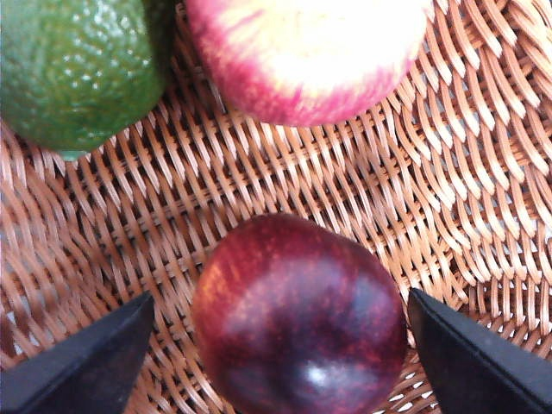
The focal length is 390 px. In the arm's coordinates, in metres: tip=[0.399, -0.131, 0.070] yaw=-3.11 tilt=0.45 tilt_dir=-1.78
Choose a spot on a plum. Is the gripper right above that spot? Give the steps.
Plum: pixel (297, 318)
Where the gripper would land: (285, 301)
Gap right in the image ≈ 0.000 m
Gap up in the image ≈ 0.000 m
Image right, in the arm's axes = (cos(yaw), sin(yaw)) = (cos(-3.11), sin(-3.11)) = (-1.000, -0.032)
Image up, in the arm's axes = (-sin(yaw), cos(yaw)) = (0.032, -1.000)
Move = gap right × image right + gap up × image up = 0.000 × (-1.000, -0.032) + 0.000 × (0.032, -1.000) = (0.000, 0.000) m
New position = tip + move = (0.399, -0.131) + (0.000, 0.000) = (0.399, -0.131) m
Length of the move = √(0.000² + 0.000²) = 0.000 m
Lined up (within 0.02 m)? 0.000 < 0.02, so yes
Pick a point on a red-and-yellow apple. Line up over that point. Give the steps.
Red-and-yellow apple: pixel (310, 56)
Where the gripper would land: (285, 301)
Gap right in the image ≈ 0.003 m
Gap up in the image ≈ 0.064 m
Image right, in the arm's axes = (cos(yaw), sin(yaw)) = (cos(-3.11), sin(-3.11)) = (-1.000, -0.032)
Image up, in the arm's axes = (-sin(yaw), cos(yaw)) = (0.032, -1.000)
Move = gap right × image right + gap up × image up = 0.003 × (-1.000, -0.032) + 0.064 × (0.032, -1.000) = (-0.001, -0.064) m
New position = tip + move = (0.399, -0.131) + (-0.001, -0.064) = (0.398, -0.195) m
Length of the move = √((-0.001)² + (-0.064)²) = 0.064 m
Lined up already (within 0.02 m)? 0.064 ≥ 0.02, so no
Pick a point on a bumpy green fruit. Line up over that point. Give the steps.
Bumpy green fruit: pixel (78, 74)
Where the gripper would land: (285, 301)
Gap right in the image ≈ -0.057 m
Gap up in the image ≈ 0.064 m
Image right, in the arm's axes = (cos(yaw), sin(yaw)) = (cos(-3.11), sin(-3.11)) = (-1.000, -0.032)
Image up, in the arm's axes = (-sin(yaw), cos(yaw)) = (0.032, -1.000)
Move = gap right × image right + gap up × image up = -0.057 × (-1.000, -0.032) + 0.064 × (0.032, -1.000) = (0.059, -0.062) m
New position = tip + move = (0.399, -0.131) + (0.059, -0.062) = (0.458, -0.193) m
Length of the move = √(0.059² + (-0.062)²) = 0.086 m
Lined up already (within 0.02 m)? 0.086 ≥ 0.02, so no
